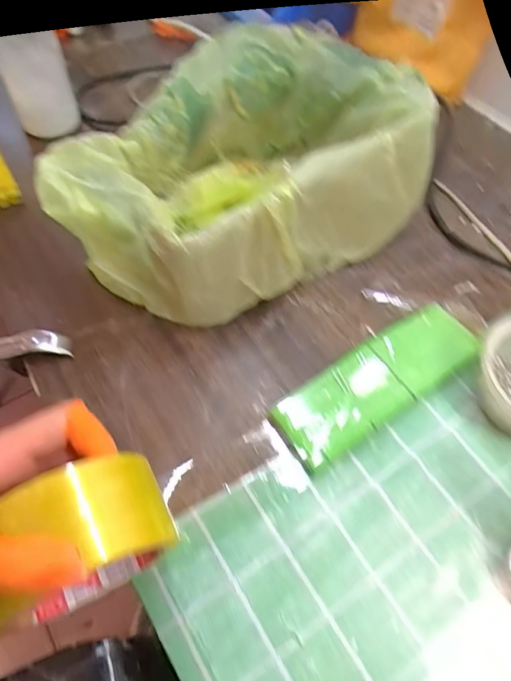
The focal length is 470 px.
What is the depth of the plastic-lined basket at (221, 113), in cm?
41.8
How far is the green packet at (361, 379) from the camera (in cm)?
37.0
